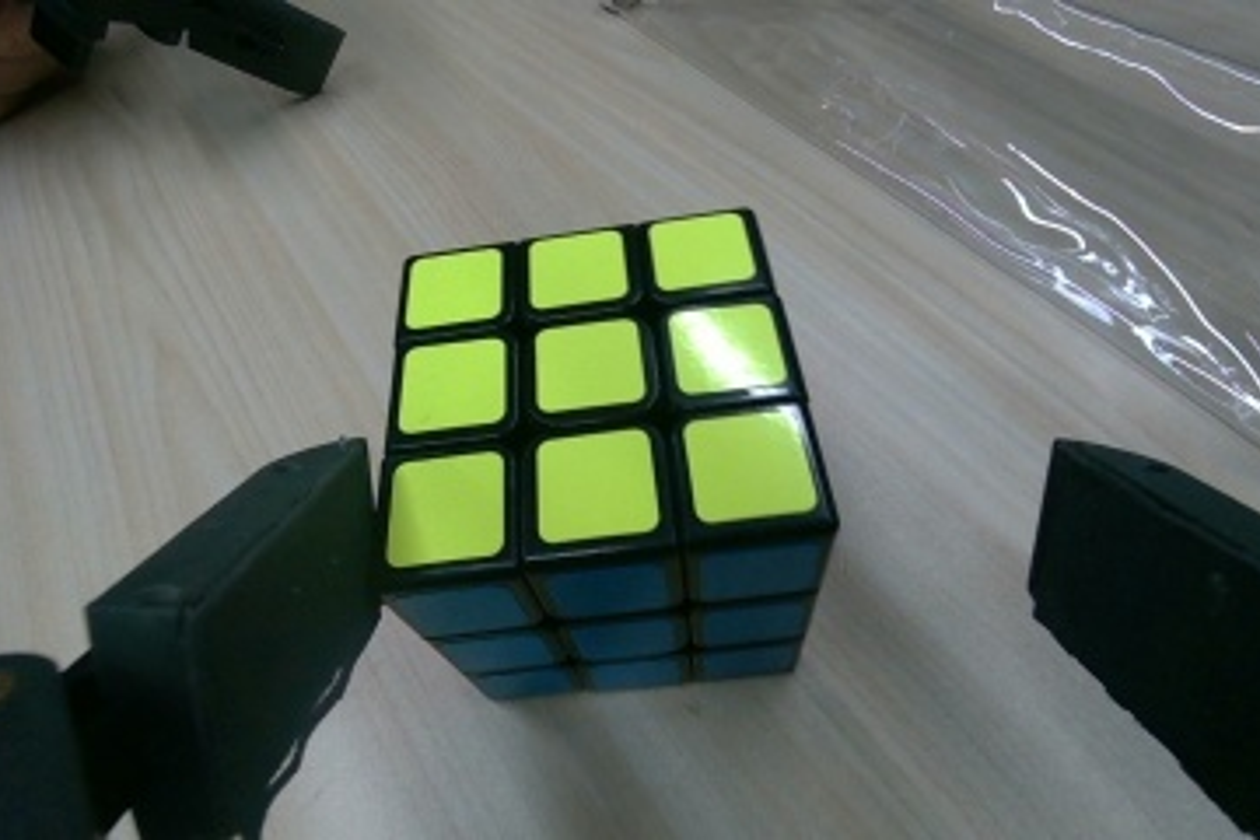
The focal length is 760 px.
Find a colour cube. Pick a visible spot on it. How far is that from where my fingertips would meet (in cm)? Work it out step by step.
Where the fingertips would meet: pixel (699, 463), depth ~ 11.2 cm
Colour cube: pixel (607, 495), depth ~ 8.1 cm
Ahead = object depth - fingertip depth = 8.1 - 11.2 = -3.1 cm
Right of the fingertips ~ -1.2 cm
Down from the fingertips ~ 0.2 cm
Total distance = sqrt(ahead**2 + right**2 + down**2) = sqrt((-3.1)**2 + (-1.2)**2 + 0.2**2) = 3.3 cm
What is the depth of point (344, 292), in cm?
19.8
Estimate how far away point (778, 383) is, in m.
0.086
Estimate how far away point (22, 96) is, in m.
0.259
